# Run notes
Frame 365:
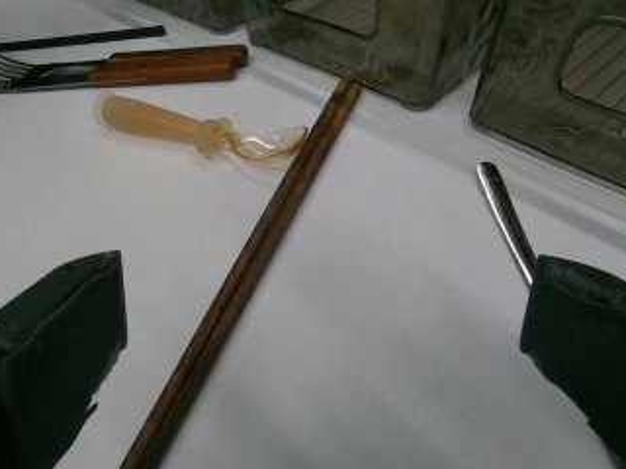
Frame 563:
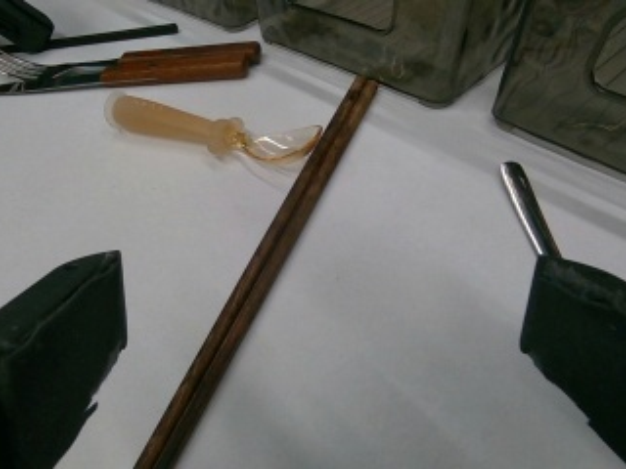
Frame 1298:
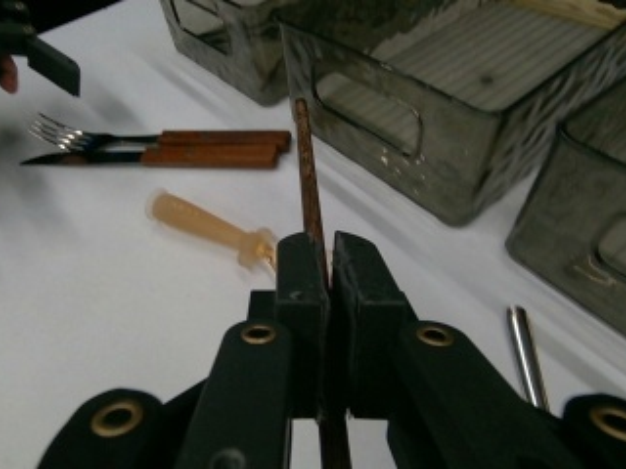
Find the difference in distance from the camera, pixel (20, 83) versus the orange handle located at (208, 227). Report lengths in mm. 153 mm.
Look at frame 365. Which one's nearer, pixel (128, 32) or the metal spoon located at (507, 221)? The metal spoon located at (507, 221).
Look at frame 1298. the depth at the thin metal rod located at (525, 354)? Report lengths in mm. 193 mm.
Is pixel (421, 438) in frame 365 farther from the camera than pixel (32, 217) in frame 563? No.
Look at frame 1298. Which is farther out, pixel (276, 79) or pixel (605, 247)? Pixel (276, 79).
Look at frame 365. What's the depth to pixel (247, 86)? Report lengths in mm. 262 mm.
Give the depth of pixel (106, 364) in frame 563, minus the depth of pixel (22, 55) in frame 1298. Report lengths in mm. -199 mm.
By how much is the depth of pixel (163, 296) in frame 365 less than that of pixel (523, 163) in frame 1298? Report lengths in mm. 76 mm.
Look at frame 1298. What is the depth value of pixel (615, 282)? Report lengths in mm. 185 mm.
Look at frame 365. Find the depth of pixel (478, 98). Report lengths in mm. 212 mm.
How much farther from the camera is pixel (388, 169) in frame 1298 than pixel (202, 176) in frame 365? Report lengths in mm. 45 mm.
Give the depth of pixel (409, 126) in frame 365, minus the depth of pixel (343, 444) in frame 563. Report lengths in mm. 104 mm.
